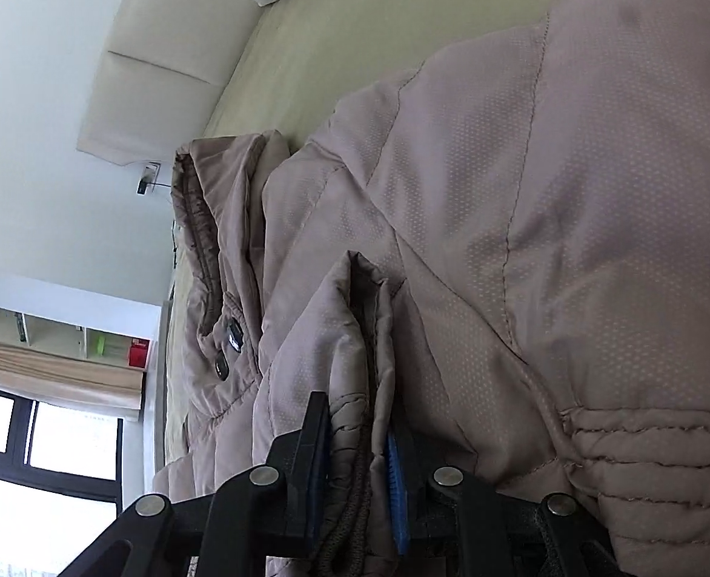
The distance from the surface at (354, 520) to the surface at (94, 73) is 195 centimetres.
When the surface at (450, 253) and the surface at (125, 102) are compared by distance to the camera, the closer is the surface at (450, 253).
Of the pair the surface at (157, 140) and the surface at (541, 281), the one farther out is the surface at (157, 140).
The distance between the camera and the surface at (94, 73) comes out to 120 centimetres.
Looking through the camera, the surface at (354, 520) is about 9 centimetres away.
The z-distance from the camera to the surface at (189, 78) is 127 centimetres.
